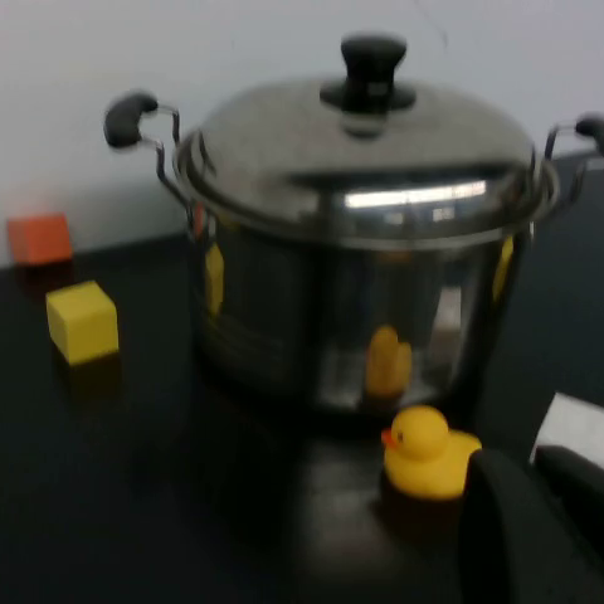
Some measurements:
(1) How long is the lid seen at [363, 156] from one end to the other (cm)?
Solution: 20.1 centimeters.
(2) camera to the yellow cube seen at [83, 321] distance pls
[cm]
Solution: 50.4 centimeters.
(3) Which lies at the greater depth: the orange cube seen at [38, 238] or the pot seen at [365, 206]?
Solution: The orange cube.
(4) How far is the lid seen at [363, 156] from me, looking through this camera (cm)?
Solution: 39.9 centimeters.
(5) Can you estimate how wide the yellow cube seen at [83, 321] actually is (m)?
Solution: 0.049 meters.
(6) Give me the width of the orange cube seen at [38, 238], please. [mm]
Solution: 46 millimeters.
